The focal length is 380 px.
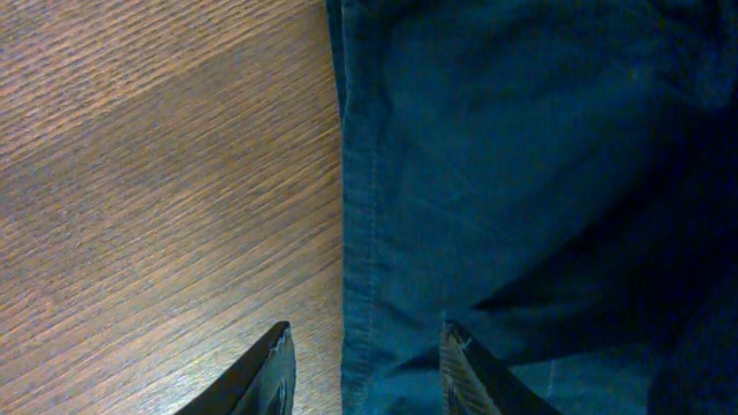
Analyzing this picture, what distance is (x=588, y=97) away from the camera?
0.18 m

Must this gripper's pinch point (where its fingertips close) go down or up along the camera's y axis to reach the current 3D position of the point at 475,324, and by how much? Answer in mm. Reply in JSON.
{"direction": "down", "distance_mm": 24}

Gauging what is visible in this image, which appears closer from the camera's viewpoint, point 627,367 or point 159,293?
point 159,293

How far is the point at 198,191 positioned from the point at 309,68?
69 mm

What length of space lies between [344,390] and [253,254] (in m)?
0.08

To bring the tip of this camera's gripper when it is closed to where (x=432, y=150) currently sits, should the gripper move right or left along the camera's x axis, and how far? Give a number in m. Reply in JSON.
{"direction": "right", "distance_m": 0.029}

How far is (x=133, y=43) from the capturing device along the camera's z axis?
0.461ft

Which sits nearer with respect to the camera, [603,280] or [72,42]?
[72,42]

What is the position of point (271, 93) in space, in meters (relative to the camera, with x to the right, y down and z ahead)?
(-0.041, -0.047, 0.154)

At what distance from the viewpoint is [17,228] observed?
0.14m

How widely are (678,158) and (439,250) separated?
0.14 metres

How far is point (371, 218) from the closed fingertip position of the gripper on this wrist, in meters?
0.08

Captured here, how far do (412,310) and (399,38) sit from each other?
0.401 ft

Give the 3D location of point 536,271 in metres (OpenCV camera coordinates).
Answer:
(0.084, 0.032, 0.187)

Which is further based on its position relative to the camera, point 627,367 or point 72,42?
point 627,367

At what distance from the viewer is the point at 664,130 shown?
18.6cm

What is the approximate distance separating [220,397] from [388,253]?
118mm

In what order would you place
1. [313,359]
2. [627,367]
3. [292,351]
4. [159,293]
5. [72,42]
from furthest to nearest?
[627,367]
[313,359]
[159,293]
[72,42]
[292,351]

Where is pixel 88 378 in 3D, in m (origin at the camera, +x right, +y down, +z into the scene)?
(-0.120, 0.073, 0.158)

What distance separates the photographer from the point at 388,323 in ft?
0.58

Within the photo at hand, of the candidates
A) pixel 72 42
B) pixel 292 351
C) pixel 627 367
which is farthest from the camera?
pixel 627 367

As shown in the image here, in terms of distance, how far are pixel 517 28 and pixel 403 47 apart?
5.1cm

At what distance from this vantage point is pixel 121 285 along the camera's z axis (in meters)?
0.15

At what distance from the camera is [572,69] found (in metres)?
0.17

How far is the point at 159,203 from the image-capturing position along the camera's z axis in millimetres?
152

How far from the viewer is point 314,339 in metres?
0.18

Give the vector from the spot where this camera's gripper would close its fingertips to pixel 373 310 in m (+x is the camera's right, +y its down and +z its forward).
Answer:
(0.002, 0.014, 0.081)
